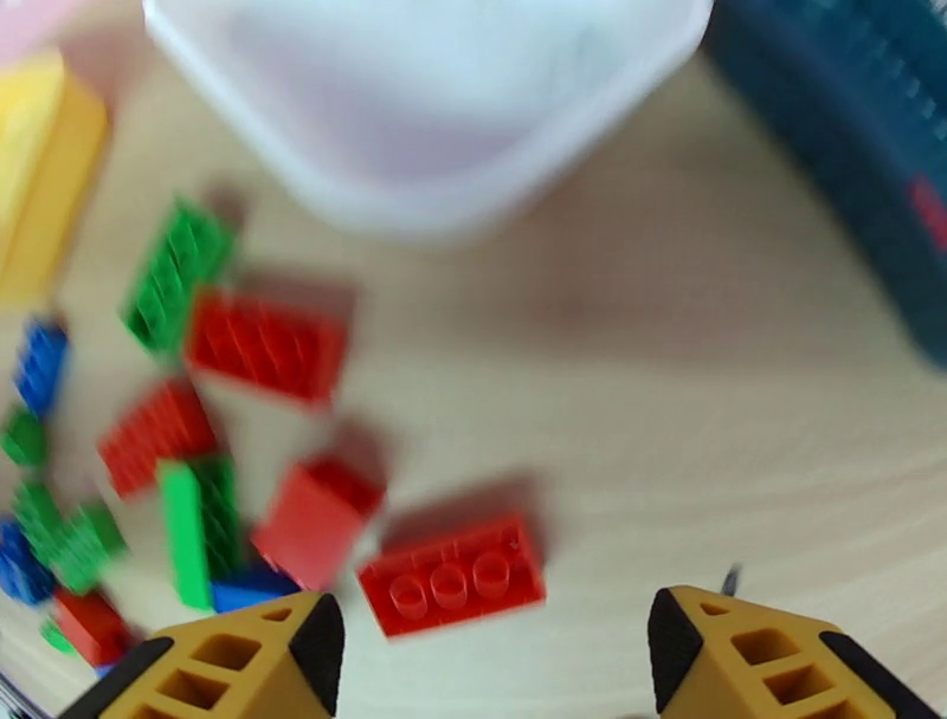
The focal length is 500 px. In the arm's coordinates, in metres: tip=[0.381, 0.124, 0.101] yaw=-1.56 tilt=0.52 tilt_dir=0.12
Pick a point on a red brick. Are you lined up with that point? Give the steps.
Red brick: pixel (452, 576)
Where the gripper would land: (510, 527)
Gap right in the picture ≈ -0.020 m
Gap up in the picture ≈ -0.020 m
Picture right, in the arm's axes = (cos(yaw), sin(yaw)) = (cos(-1.56), sin(-1.56)) = (0.011, -1.000)
Picture up, in the arm's axes = (-sin(yaw), cos(yaw)) = (1.000, 0.011)
Move = gap right × picture right + gap up × picture up = -0.020 × (0.011, -1.000) + (-0.020) × (1.000, 0.011) = (-0.020, 0.020) m
New position = tip + move = (0.381, 0.124) + (-0.020, 0.020) = (0.361, 0.144) m
Distance to move = √((-0.020)² + 0.020²) = 0.028 m
Lined up (within 0.02 m)? 0.028 ≥ 0.02, so no
